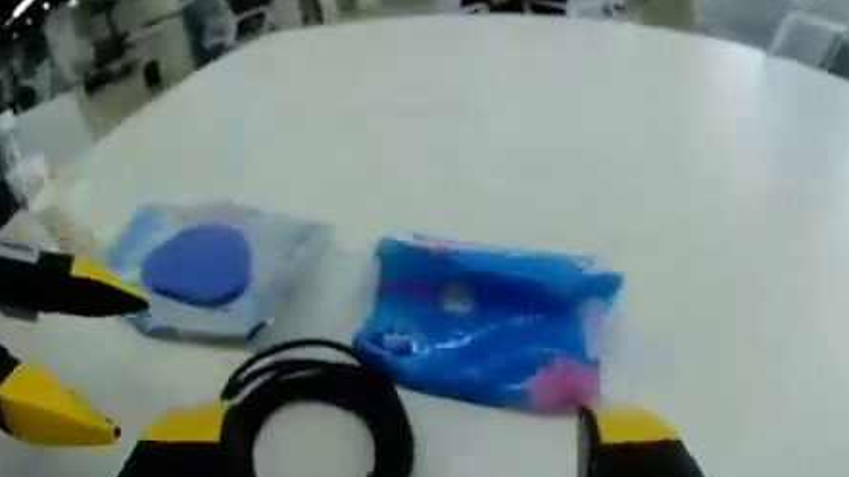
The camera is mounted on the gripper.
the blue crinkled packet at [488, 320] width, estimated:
8.3 cm
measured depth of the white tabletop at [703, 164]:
31.7 cm
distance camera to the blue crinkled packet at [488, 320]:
21.2 cm
